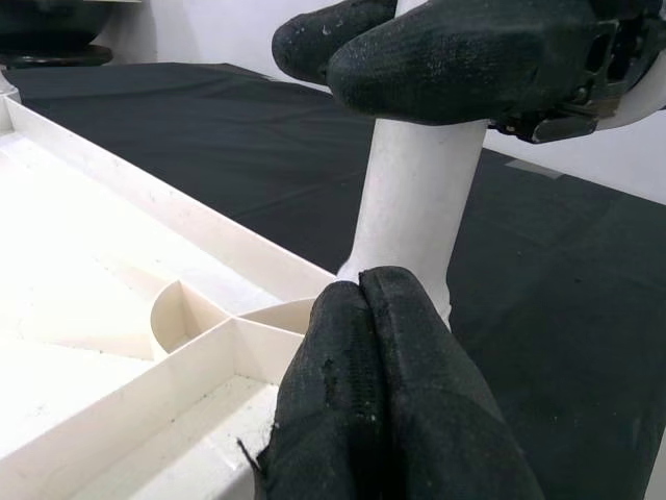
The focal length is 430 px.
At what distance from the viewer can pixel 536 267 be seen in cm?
30.9

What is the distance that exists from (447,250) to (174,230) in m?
0.171

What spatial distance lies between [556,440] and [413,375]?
0.157 metres

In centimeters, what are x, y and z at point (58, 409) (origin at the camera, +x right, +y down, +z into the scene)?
(-9.8, 5.5, 14.9)

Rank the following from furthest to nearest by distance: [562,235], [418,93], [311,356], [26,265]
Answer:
[562,235] → [26,265] → [418,93] → [311,356]

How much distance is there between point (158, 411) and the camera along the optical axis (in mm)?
140

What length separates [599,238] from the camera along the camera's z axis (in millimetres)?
367

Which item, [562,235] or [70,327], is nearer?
[70,327]

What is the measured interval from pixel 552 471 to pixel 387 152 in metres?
0.140

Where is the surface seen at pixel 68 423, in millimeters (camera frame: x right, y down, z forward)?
(-74, 47, 117)

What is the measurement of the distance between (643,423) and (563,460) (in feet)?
0.178

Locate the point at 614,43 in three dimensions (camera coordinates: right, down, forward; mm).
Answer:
(69, -52, 104)

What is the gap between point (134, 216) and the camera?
262 millimetres

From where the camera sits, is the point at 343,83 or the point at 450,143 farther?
the point at 450,143

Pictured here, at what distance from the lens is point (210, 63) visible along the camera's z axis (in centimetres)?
84.7

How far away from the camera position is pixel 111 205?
0.270 m

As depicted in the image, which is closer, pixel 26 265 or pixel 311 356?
pixel 311 356

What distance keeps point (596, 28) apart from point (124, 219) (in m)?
0.252

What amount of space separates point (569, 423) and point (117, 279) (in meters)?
0.226

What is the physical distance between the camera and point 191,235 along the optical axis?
24.1 centimetres

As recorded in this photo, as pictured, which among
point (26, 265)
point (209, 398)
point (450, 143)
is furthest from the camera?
point (26, 265)

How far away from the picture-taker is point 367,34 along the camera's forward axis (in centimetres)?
9.2

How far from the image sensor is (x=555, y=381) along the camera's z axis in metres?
0.208
